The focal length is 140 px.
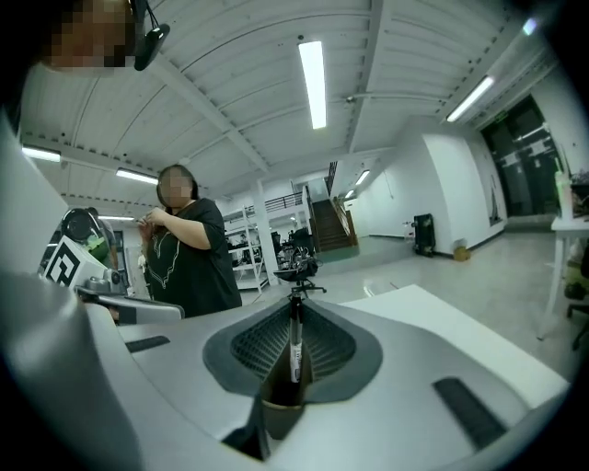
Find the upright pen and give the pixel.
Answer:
(294,342)

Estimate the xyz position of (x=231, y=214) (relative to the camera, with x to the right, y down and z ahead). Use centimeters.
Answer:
(-139.8, -40.0, 283.1)

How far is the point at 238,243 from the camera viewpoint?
9.907 ft

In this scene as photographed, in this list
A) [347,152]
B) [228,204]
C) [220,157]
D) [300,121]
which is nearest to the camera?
[300,121]

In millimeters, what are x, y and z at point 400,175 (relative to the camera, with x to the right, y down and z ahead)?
(2465, -1369, 2682)

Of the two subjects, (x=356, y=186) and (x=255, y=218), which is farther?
(x=356, y=186)

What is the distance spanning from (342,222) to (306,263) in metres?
2.578

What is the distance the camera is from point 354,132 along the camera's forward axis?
6.972 ft

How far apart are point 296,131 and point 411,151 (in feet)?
7.676

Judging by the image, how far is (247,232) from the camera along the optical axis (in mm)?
2665

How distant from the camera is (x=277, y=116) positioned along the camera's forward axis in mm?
1737

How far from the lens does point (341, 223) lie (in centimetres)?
416.9

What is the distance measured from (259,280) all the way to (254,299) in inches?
16.75

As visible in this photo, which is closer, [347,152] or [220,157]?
[220,157]

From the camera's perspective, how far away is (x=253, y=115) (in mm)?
1605

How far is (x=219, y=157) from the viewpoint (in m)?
2.322

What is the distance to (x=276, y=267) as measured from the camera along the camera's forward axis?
2.999 metres

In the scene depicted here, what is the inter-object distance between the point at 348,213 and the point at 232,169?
3421mm
